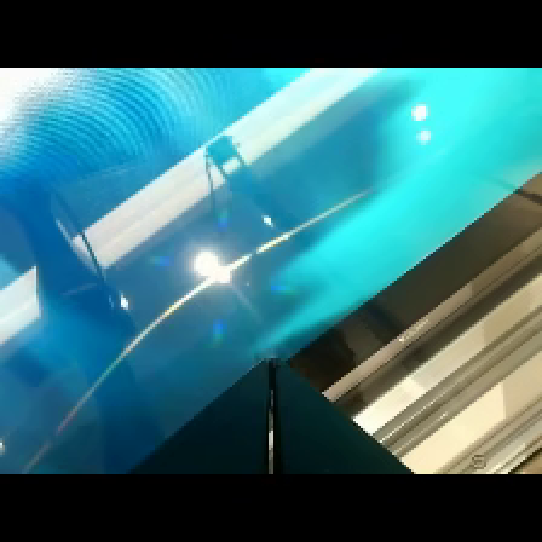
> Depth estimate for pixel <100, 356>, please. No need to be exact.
0.28m
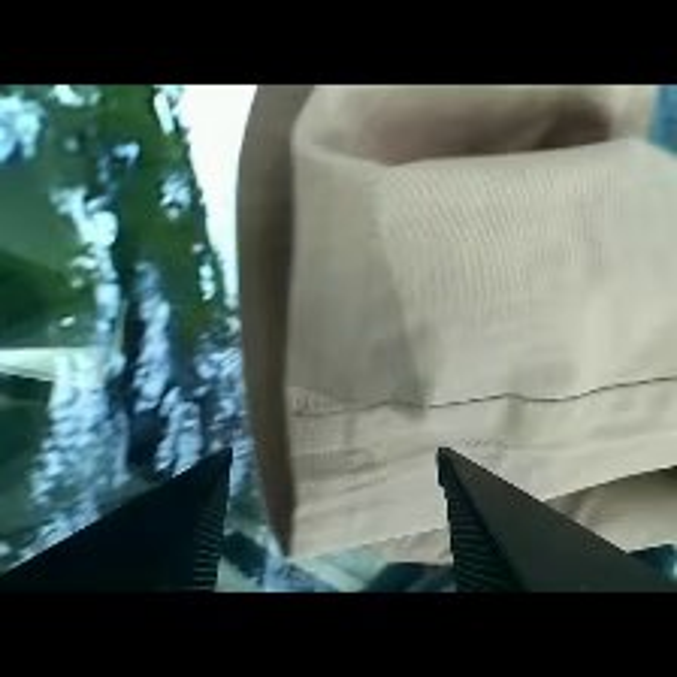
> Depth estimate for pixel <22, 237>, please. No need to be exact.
0.14m
